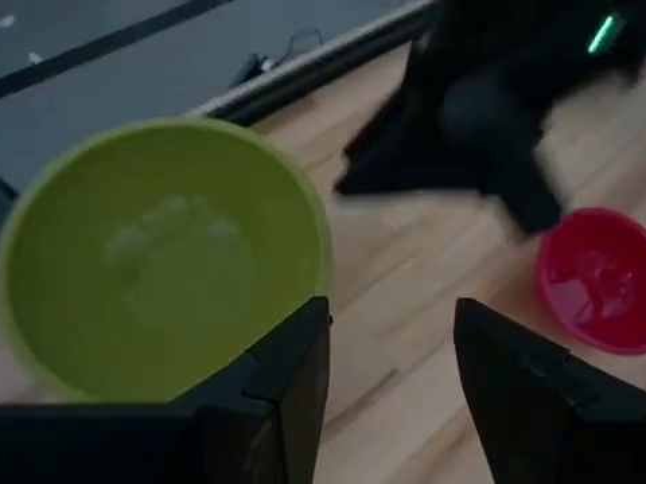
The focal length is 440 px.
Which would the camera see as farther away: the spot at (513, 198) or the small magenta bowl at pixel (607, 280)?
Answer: the small magenta bowl at pixel (607, 280)
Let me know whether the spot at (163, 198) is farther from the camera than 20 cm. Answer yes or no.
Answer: Yes
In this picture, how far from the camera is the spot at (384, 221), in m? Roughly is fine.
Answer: Somewhere near 0.38 m.
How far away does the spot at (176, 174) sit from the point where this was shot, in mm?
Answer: Approximately 332 mm.
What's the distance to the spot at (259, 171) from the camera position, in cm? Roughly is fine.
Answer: Looks like 32 cm.
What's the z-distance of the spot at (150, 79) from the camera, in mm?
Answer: Its depth is about 1471 mm.
